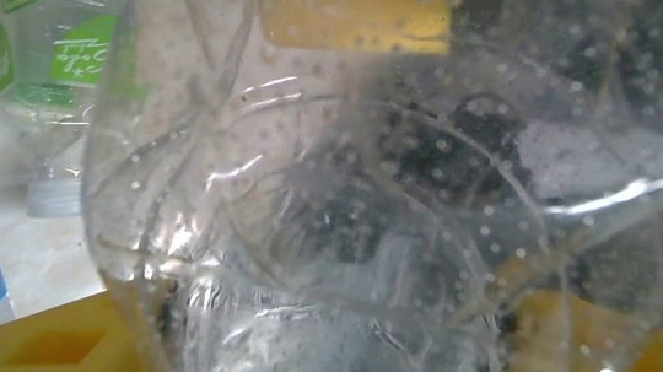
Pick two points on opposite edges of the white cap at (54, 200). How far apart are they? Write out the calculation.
Physical span: about 1.8 cm
Endpoints: (54, 181), (54, 216)
Span in the image = 216 - 181 = 35 px
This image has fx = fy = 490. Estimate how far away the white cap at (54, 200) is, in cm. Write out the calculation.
Depth = focal length * physical span / span in the image = 490 * 1.8 / 35 = 25.2 cm
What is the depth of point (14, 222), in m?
0.258
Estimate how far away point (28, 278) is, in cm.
25.9
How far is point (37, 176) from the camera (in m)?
0.270
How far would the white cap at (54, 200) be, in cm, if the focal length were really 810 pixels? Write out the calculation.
Depth = focal length * physical span / span in the image = 810 * 1.8 / 35 = 41.7 cm
